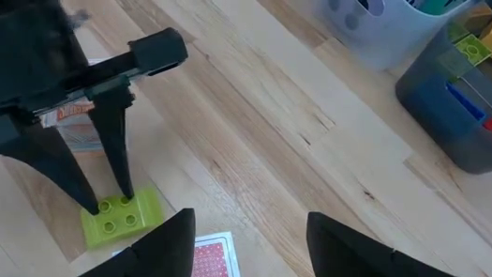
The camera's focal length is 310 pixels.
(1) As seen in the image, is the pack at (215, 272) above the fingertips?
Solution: No.
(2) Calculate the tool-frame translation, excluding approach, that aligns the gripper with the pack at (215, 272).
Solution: Left by 17 millimeters, down by 96 millimeters.
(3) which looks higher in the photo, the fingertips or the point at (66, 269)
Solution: The fingertips.
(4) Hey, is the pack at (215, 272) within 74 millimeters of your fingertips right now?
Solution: No.
